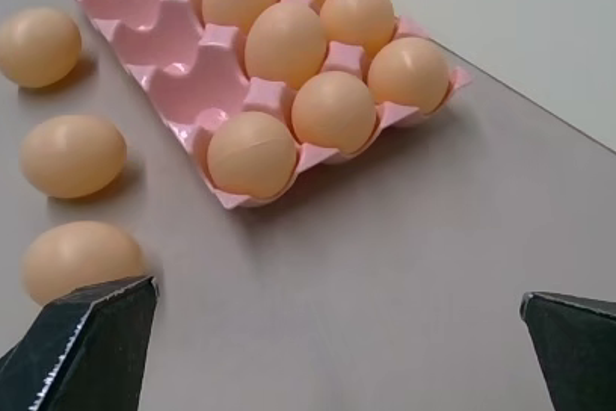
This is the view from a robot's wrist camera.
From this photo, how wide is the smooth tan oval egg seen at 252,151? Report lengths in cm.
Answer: about 3.8cm
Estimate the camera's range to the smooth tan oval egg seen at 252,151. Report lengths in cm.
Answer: about 24.8cm
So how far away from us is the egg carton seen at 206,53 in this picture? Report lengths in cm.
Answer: about 29.1cm
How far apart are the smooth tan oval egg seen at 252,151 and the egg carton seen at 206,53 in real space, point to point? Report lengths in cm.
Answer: about 7.7cm
